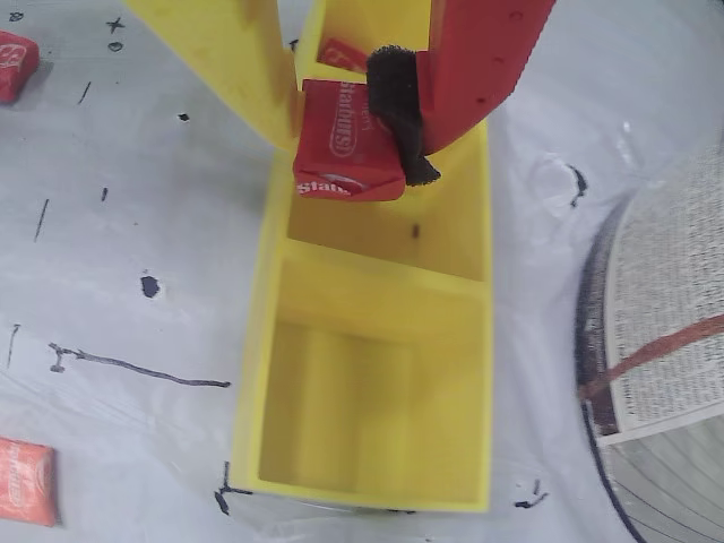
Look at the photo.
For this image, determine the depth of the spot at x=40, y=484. Around 0.168 m.
